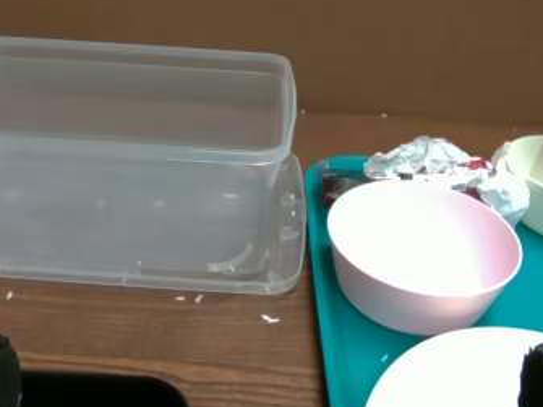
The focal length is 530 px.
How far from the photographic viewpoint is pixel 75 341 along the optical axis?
0.308m

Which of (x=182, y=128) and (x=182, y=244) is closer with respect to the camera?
(x=182, y=244)

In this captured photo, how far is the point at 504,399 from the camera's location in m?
0.285

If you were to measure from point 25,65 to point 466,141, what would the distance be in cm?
43.5

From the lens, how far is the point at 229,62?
422mm

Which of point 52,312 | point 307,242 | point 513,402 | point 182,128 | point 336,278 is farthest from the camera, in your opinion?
point 182,128

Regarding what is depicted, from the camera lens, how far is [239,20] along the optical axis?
0.551 meters

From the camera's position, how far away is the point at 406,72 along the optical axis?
58.2 centimetres

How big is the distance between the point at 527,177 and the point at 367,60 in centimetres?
24.5

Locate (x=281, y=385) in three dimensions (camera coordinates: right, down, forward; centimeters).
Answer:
(0.5, 9.9, 29.2)

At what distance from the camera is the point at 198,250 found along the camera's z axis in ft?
1.109

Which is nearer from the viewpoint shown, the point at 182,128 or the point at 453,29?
the point at 182,128

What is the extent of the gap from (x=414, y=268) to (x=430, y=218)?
37mm

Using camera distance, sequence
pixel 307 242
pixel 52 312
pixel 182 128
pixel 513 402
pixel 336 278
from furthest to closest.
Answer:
pixel 182 128 > pixel 307 242 > pixel 336 278 > pixel 52 312 > pixel 513 402

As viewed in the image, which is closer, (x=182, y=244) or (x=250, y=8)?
(x=182, y=244)

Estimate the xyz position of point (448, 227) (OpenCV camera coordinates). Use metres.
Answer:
(0.126, 0.017, 0.376)

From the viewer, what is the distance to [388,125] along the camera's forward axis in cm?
58.3

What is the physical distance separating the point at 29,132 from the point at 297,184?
0.246 meters

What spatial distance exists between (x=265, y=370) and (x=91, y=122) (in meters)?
0.279

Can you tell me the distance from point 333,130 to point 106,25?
0.881 ft

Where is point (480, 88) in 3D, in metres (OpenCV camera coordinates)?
(0.238, -0.131, 0.592)

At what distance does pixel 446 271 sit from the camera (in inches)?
14.34

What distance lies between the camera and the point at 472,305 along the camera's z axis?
0.998 ft
